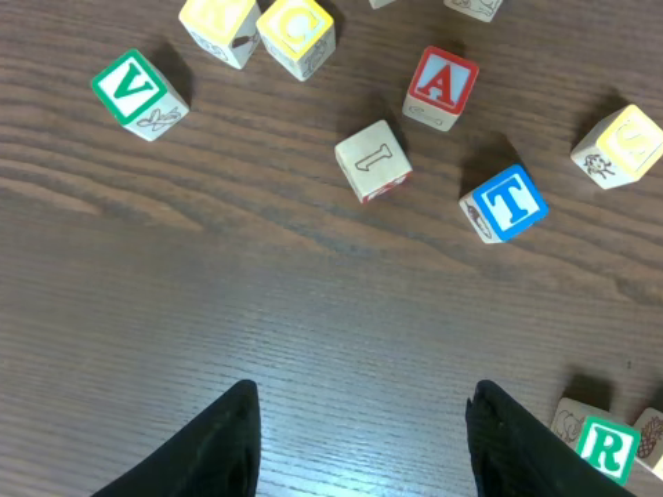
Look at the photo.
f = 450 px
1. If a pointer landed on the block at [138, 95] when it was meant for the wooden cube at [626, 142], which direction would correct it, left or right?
Right
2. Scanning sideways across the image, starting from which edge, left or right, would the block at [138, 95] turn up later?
Right
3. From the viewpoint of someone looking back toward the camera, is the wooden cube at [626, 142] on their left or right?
Left
